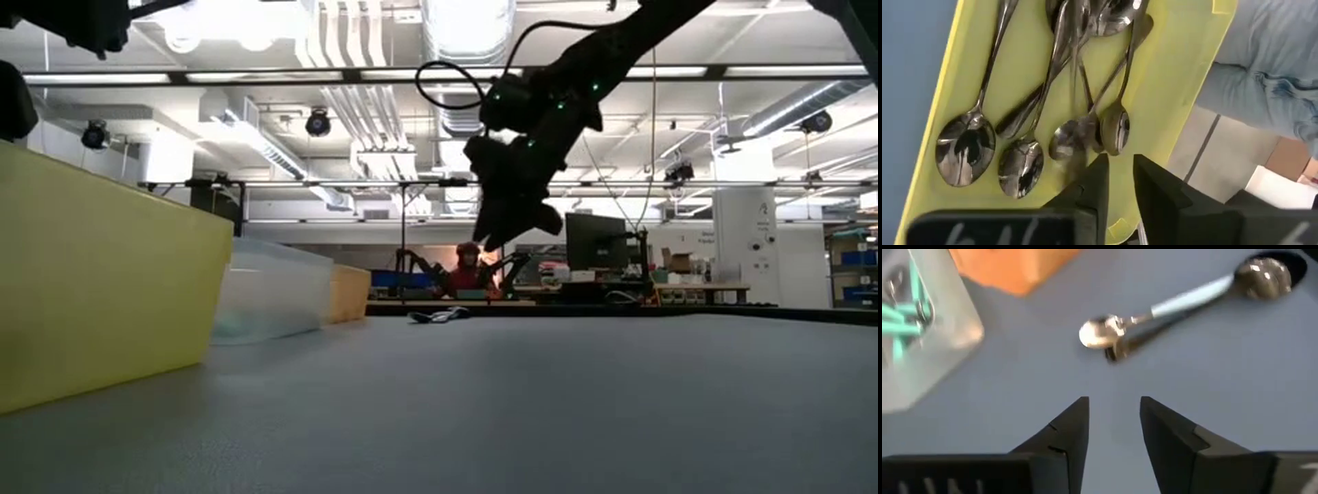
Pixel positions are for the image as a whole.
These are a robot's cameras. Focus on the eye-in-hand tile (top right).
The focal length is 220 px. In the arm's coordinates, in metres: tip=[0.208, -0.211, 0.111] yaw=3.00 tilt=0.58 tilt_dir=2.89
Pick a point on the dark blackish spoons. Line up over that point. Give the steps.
Dark blackish spoons: at (1019, 146)
Spot straight below the gripper: (1043, 104)
Offset right in the picture ≈ -0.028 m
Offset up in the picture ≈ -0.033 m
Picture right, in the arm's axes = (cos(yaw), sin(yaw)) = (cos(3.00), sin(3.00)) = (-0.990, 0.141)
Picture up, in the arm's axes = (-sin(yaw), cos(yaw)) = (-0.141, -0.990)
Move = offset right × picture right + offset up × picture up = -0.028 × (-0.990, 0.141) + (-0.033) × (-0.141, -0.990) = (0.032, 0.029) m
New position = tip + move = (0.208, -0.211) + (0.032, 0.029) = (0.240, -0.182) m
Distance to move = √(0.032² + 0.029²) = 0.043 m
Lined up already (within 0.02 m)? 0.043 ≥ 0.02, so no
